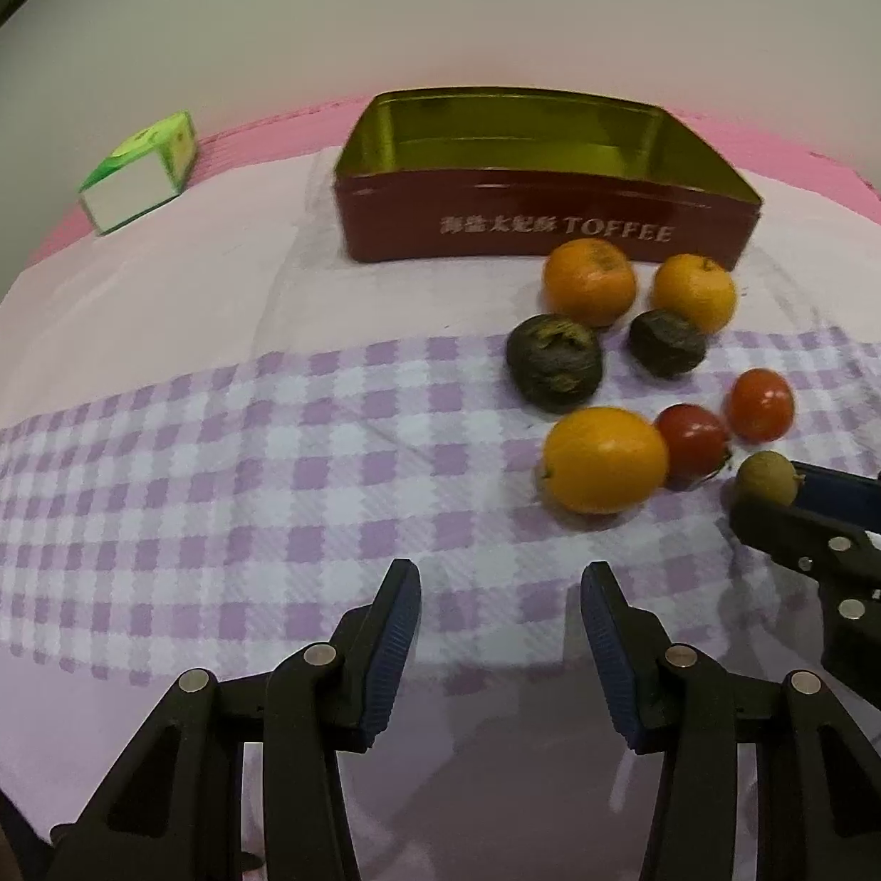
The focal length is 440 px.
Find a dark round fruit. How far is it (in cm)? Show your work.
Location: (553, 355)
Edge pixels: (511, 376), (600, 347)
Span in the image = √((600 - 511)² + (376 - 347)²) = 94 px
Real span ≈ 3.5 cm
Distance from the camera = focal length · real span / span in the image = 440 · 3.5 / 94 = 16.4 cm
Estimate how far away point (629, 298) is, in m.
0.175
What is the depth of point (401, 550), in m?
0.141
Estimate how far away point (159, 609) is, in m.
0.121
